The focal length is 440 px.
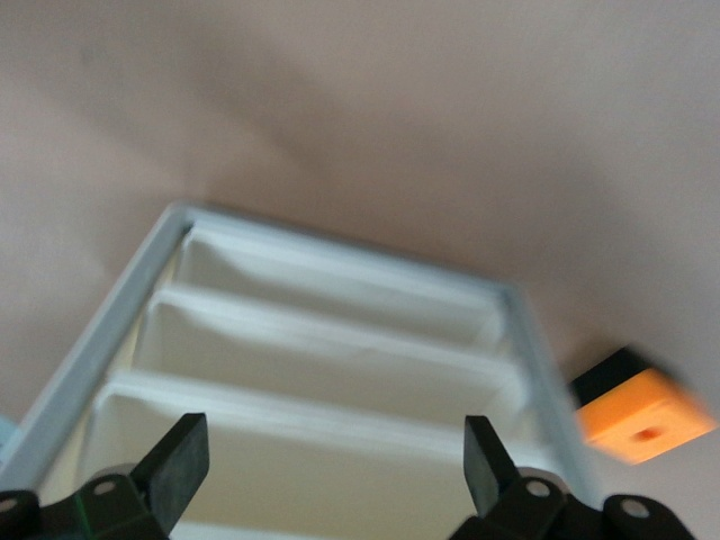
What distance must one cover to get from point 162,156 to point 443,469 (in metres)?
0.281

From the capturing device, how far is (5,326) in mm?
434

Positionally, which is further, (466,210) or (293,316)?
(466,210)

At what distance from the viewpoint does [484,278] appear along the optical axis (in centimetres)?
36.3

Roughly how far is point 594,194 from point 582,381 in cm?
20.8

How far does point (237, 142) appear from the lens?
11.87 inches

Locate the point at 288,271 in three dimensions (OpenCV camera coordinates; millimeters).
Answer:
(-58, -2, 338)

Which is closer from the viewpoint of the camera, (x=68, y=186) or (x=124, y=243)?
(x=68, y=186)

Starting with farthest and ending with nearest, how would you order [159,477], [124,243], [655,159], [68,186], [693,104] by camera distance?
[124,243], [68,186], [655,159], [693,104], [159,477]

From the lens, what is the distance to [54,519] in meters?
0.100

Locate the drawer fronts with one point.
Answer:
(339, 372)

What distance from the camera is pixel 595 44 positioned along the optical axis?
0.252 m

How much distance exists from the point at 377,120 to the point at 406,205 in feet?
0.219

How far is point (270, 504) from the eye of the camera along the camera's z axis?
0.246 m

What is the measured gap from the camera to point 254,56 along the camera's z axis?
0.874ft

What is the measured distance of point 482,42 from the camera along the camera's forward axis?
0.835 ft

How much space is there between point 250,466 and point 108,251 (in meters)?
0.237

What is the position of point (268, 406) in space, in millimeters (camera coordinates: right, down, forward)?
(-50, 69, 228)
